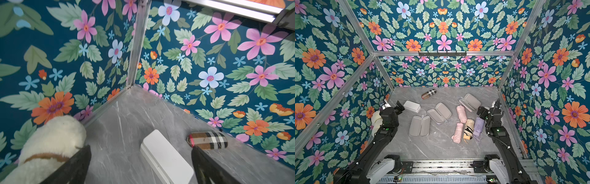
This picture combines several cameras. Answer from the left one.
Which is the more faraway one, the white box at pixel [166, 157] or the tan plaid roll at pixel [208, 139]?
the tan plaid roll

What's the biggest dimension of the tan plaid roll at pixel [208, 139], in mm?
roughly 157 mm

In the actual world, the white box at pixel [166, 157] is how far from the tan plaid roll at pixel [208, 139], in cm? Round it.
roughly 19 cm

